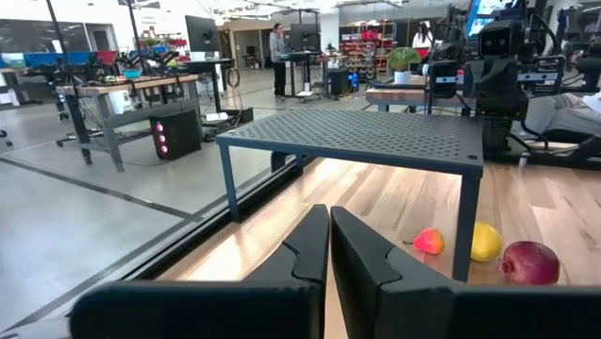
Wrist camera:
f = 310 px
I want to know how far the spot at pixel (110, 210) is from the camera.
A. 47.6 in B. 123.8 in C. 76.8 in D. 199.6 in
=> C. 76.8 in
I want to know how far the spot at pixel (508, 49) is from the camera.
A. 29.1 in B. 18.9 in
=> B. 18.9 in
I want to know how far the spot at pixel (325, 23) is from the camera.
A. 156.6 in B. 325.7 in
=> A. 156.6 in
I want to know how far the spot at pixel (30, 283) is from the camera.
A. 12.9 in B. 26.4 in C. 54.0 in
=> C. 54.0 in
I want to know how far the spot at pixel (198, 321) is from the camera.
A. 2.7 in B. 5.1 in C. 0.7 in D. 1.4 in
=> D. 1.4 in
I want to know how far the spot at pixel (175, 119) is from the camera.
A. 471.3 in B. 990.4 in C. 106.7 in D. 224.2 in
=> C. 106.7 in
